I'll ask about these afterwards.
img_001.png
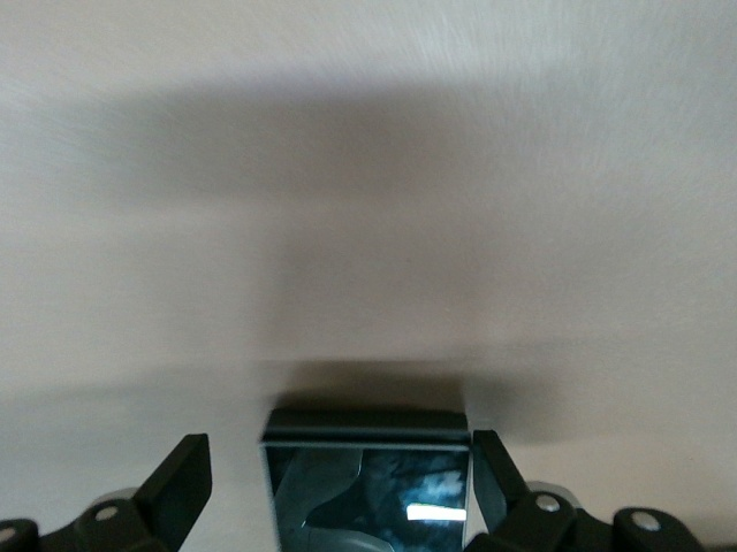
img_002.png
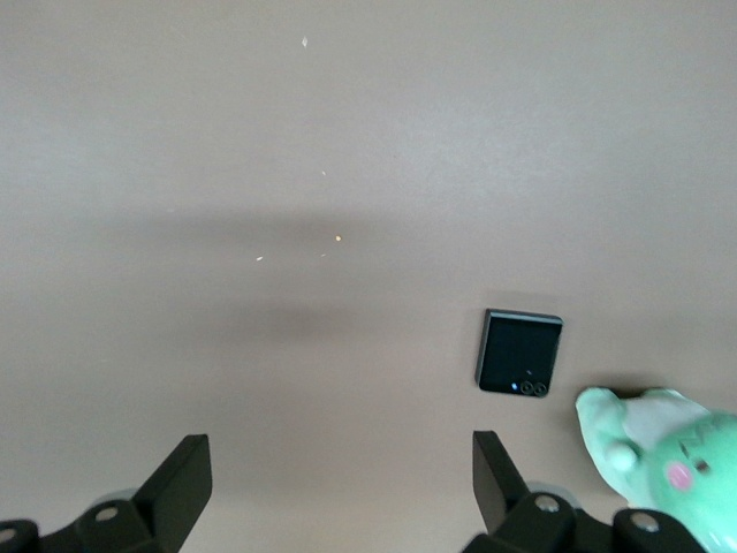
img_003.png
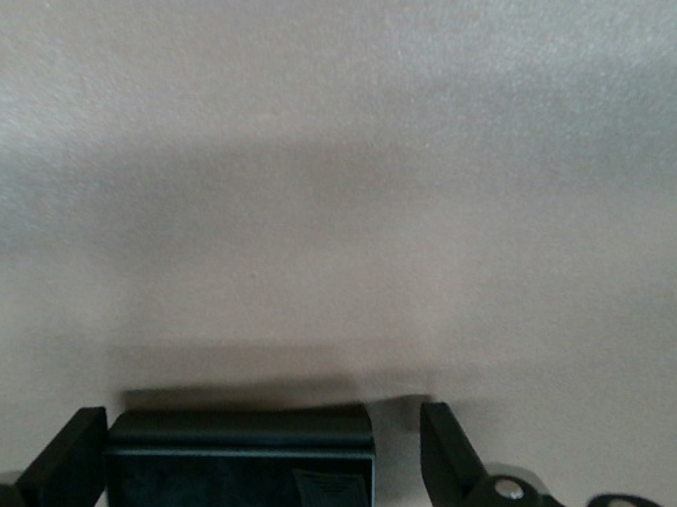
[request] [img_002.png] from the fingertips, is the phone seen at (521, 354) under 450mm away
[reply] yes
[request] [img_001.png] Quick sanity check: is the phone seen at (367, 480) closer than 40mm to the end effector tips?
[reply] yes
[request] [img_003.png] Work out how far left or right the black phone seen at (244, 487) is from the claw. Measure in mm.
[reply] left: 4mm
